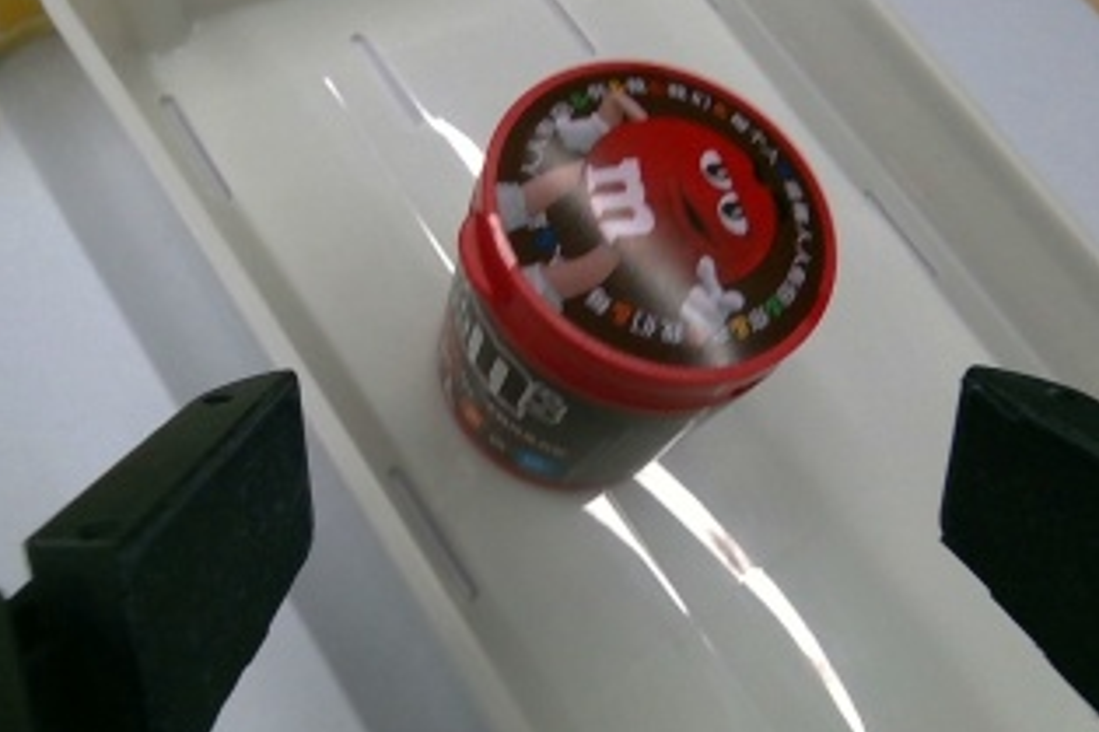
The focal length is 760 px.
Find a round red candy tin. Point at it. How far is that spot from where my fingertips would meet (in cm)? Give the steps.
Where the fingertips would meet: pixel (618, 408), depth ≈ 11.2 cm
Round red candy tin: pixel (645, 285), depth ≈ 12.0 cm
Forward = object depth − fingertip depth = 12.0 − 11.2 = 0.8 cm
Right of the fingertips ≈ 0.5 cm
Down from the fingertips ≈ -1.9 cm
Distance = √(forward² + right² + down²) = √(0.8² + 0.5² + (-1.9)²) = 2.1 cm
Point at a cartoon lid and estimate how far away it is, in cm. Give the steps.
Pixel: (656, 194)
Edge pixels: (501, 136), (823, 297)
Size in pixels = √((823 − 501)² + (297 − 136)²) = 360 px
Real size ≈ 6.1 cm
Distance from the camera = focal length × real size / size in pixels = 760 × 6.1 / 360 = 12.9 cm
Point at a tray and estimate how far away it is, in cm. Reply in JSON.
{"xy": [712, 618], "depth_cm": 18.3}
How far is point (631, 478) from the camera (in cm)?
19.1
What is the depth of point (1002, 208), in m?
0.223
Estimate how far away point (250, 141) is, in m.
0.199
